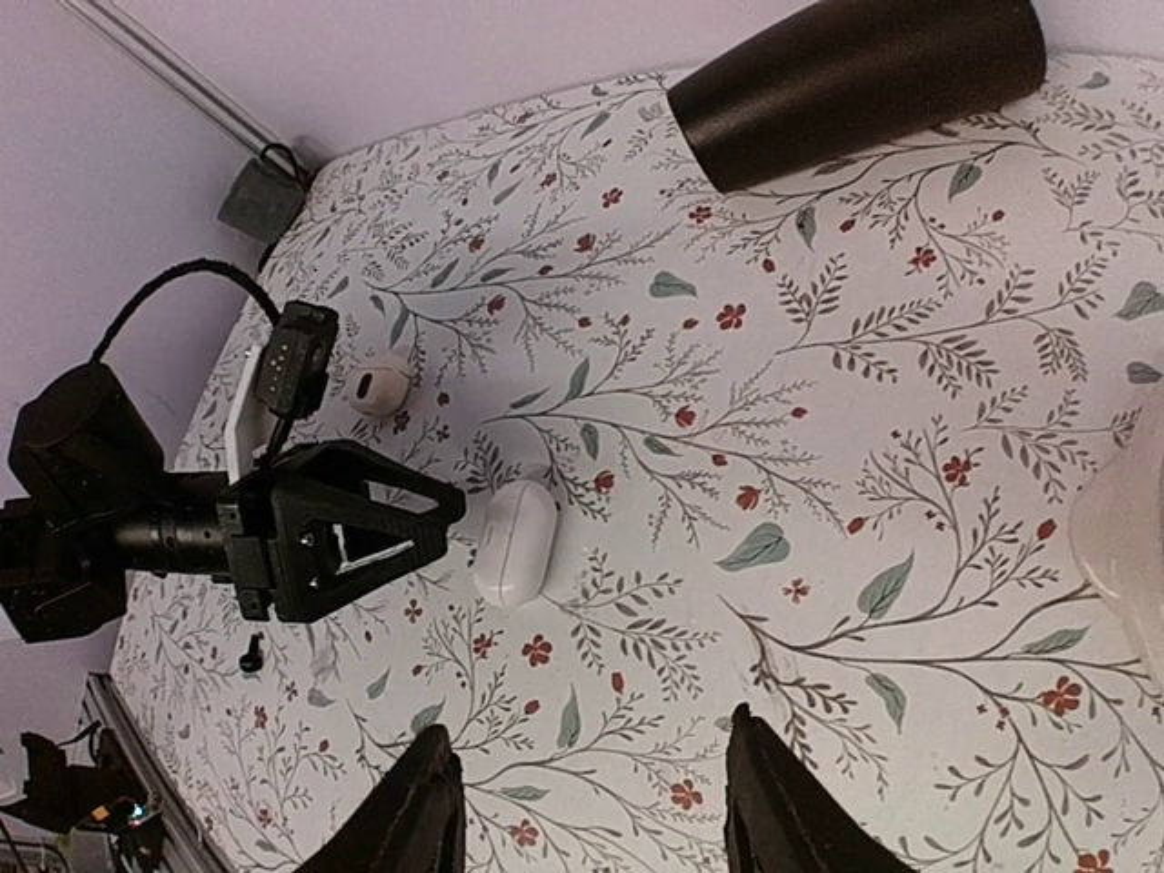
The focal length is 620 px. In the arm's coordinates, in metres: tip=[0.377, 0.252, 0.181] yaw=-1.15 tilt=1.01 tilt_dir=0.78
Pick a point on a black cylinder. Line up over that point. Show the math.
Black cylinder: pixel (846, 77)
Going straight down, the gripper lands at: (795, 722)
Gap right in the image ≈ 0.098 m
Gap up in the image ≈ 0.284 m
Image right, in the arm's axes = (cos(yaw), sin(yaw)) = (cos(-1.15), sin(-1.15)) = (0.408, -0.913)
Image up, in the arm's axes = (-sin(yaw), cos(yaw)) = (0.913, 0.408)
Move = gap right × image right + gap up × image up = 0.098 × (0.408, -0.913) + 0.284 × (0.913, 0.408) = (0.299, 0.026) m
Target = tip + move = (0.377, 0.252) + (0.299, 0.026) = (0.676, 0.278) m
Distance to move = √(0.299² + 0.026²) = 0.300 m
Lined up already (within 0.02 m)? 0.300 ≥ 0.02, so no
